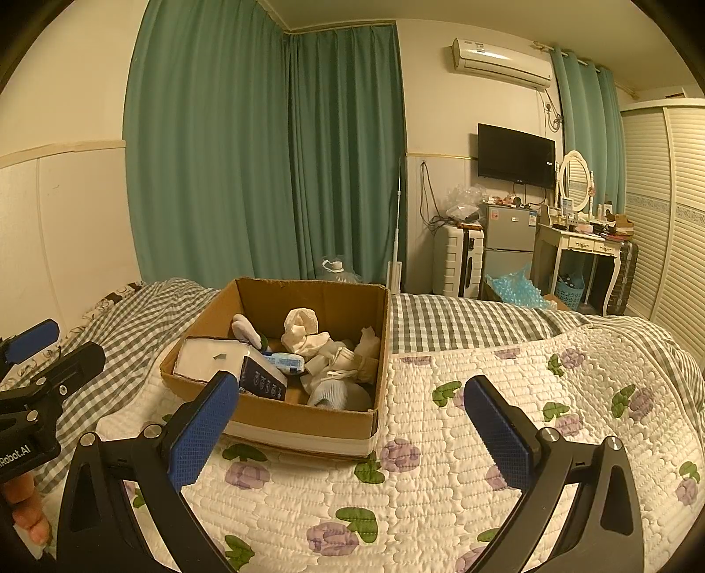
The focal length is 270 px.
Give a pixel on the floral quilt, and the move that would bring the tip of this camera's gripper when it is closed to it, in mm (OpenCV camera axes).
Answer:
(440, 484), offset (88, 150, 83)

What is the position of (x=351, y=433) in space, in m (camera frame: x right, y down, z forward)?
(0.000, 0.117, 0.210)

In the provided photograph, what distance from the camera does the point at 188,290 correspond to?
620mm

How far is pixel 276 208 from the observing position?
1.794m

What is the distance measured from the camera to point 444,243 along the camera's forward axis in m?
1.749

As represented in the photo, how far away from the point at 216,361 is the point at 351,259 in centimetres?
210.6

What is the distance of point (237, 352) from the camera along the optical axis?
22.7cm

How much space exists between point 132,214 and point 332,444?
88.7 centimetres

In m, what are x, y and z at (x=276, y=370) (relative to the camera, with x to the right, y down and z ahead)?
(-0.084, 0.084, 0.293)

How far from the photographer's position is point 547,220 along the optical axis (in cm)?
168.3

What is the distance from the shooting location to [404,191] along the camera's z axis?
198.8cm

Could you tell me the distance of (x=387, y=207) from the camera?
209.6cm

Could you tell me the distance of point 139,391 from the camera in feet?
0.991

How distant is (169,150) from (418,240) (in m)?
1.822

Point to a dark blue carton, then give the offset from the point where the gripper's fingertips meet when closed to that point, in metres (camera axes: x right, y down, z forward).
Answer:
(264, 381), offset (-0.089, 0.049, 0.126)

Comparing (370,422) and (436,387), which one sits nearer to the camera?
(370,422)

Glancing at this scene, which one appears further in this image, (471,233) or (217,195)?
(471,233)

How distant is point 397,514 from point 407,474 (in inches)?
1.86

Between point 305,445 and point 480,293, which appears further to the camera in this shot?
point 480,293
